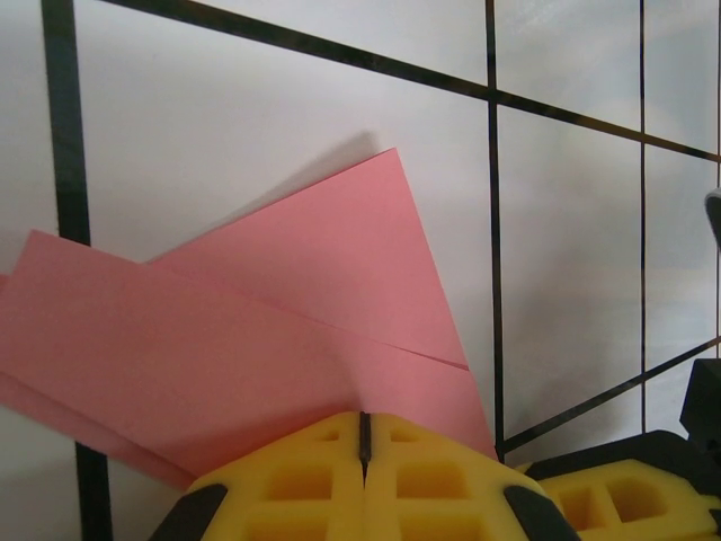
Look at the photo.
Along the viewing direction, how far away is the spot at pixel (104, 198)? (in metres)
0.067 metres or so.
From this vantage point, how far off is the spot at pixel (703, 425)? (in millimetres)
Maybe 121 millimetres.
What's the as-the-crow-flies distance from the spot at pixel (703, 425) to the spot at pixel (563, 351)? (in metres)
Around 0.041 metres.
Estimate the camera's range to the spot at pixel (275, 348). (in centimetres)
It's about 8.4 centimetres away.
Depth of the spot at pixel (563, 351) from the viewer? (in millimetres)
It's 148 millimetres away.
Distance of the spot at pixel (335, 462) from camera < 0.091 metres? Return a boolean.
true
